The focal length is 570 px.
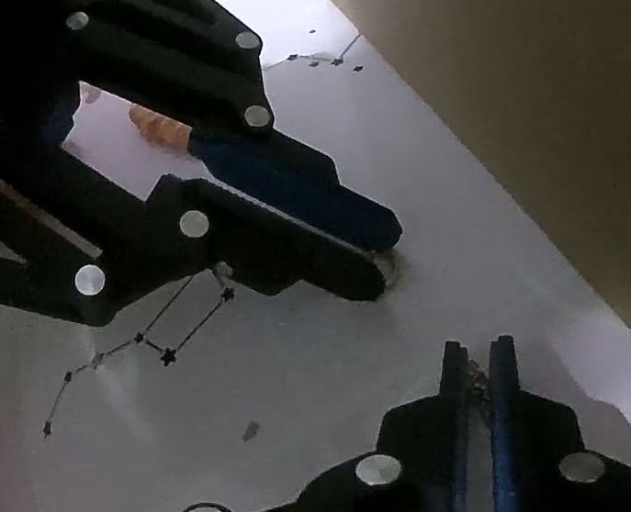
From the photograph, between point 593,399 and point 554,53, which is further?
point 593,399

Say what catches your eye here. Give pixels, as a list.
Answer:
- small brownish trinket (478, 386)

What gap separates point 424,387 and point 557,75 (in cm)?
7.9

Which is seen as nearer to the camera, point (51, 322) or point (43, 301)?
point (43, 301)

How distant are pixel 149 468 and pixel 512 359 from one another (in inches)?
3.94

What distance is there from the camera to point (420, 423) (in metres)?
0.098

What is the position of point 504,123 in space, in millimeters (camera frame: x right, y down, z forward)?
(48, -35, 137)

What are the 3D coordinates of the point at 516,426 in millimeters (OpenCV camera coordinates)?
(33, 30, 90)

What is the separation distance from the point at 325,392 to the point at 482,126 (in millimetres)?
86

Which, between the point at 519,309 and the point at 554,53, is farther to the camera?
the point at 519,309

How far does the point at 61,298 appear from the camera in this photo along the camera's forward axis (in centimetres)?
11.7

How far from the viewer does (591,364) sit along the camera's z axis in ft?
0.399

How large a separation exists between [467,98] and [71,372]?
152mm

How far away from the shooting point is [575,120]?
102 millimetres

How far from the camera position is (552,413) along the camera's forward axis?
0.092 meters

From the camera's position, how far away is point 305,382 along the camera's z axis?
0.473 feet

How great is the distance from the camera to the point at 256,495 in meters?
0.129

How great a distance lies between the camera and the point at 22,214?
0.120 m
